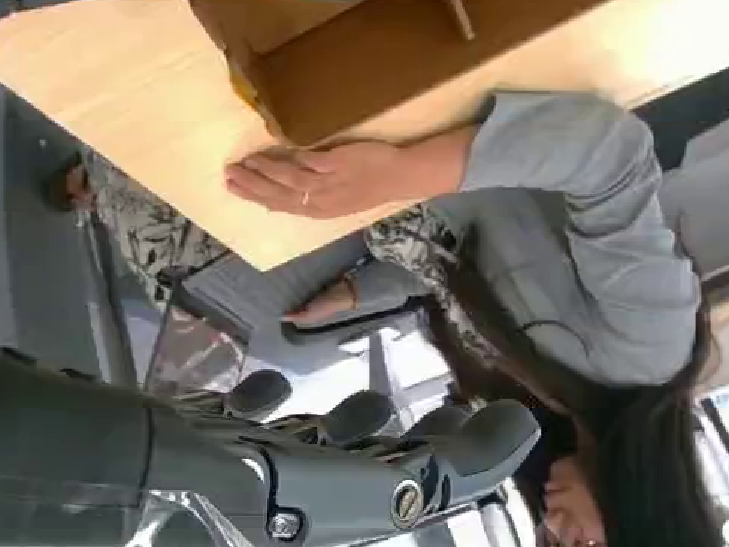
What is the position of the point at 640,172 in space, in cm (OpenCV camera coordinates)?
(26.6, -9.8, 63.2)

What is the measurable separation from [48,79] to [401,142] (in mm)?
317

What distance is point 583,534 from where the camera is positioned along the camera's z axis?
0.79m

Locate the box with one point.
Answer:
(454, 33)

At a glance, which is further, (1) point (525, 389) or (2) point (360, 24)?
(1) point (525, 389)

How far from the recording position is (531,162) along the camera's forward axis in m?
0.59

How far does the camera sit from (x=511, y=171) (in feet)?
1.96

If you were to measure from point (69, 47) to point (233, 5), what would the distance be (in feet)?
0.42

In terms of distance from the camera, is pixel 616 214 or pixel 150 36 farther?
pixel 616 214

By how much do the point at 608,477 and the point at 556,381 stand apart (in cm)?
12.2

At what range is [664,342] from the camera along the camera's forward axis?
709 mm

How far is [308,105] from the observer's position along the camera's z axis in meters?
0.31

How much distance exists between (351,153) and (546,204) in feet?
1.05

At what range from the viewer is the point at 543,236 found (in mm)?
780

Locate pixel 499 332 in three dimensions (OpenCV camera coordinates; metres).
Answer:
(0.169, 0.074, 0.823)

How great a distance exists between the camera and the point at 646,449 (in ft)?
2.42

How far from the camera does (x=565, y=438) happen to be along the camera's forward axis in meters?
0.83

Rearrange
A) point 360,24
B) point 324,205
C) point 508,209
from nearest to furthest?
point 360,24
point 324,205
point 508,209
